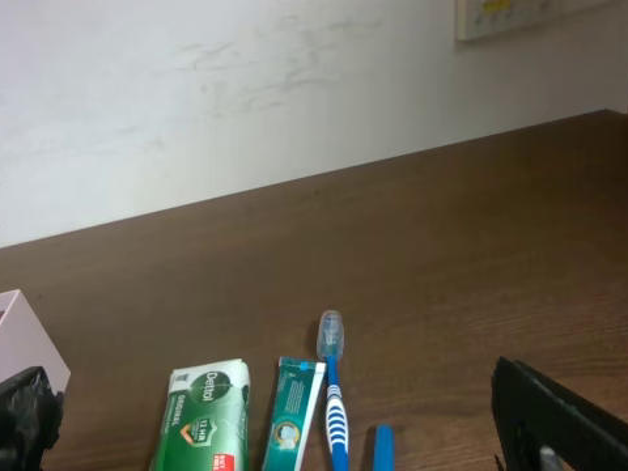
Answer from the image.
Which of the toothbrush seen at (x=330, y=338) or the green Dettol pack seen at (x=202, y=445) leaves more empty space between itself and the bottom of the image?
The toothbrush.
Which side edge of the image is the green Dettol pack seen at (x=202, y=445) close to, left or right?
Left.
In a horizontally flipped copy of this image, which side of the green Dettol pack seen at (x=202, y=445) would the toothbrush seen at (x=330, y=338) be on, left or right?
Left.
